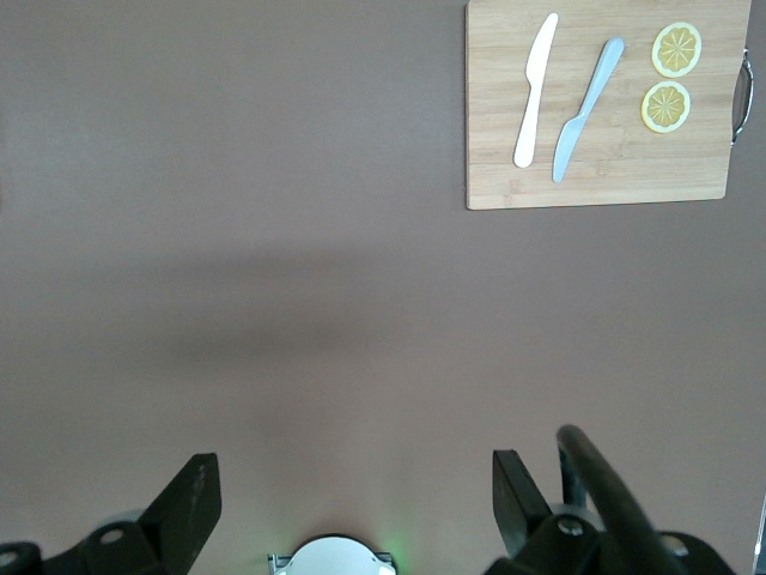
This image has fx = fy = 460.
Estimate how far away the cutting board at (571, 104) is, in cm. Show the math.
Real span ≈ 32.4 cm
Endpoints: (466, 104), (733, 104)
Apparent span = 733 - 466 = 267 px
Distance = focal length * real span / apparent span = 460 * 32.4 / 267 = 55.8 cm
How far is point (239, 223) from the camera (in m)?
0.584
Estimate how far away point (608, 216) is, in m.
0.592
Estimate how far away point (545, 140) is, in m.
0.558
